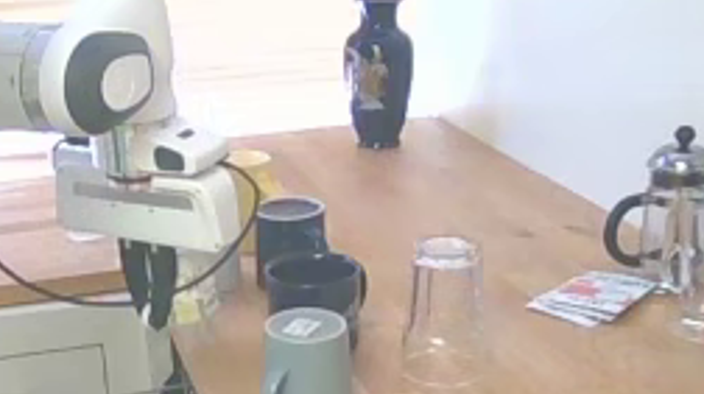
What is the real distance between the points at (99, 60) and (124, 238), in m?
0.235
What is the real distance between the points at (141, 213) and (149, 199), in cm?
1.8
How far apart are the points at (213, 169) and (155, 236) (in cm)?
9.2
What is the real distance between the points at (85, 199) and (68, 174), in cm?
3.0
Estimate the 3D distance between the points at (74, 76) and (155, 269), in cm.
25.1
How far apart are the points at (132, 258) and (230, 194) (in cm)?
13.3
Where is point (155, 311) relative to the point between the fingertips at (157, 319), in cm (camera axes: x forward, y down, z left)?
-1.9, -0.9, 0.2
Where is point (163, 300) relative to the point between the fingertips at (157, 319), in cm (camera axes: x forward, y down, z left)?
-2.4, -2.0, -0.7
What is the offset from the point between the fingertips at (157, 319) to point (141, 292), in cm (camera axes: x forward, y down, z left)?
-2.0, -2.9, 1.6
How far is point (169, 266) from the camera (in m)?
1.092
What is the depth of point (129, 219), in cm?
106.8
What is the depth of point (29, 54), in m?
0.912
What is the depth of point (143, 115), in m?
0.997
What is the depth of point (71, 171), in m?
1.085
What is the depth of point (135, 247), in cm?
108.9
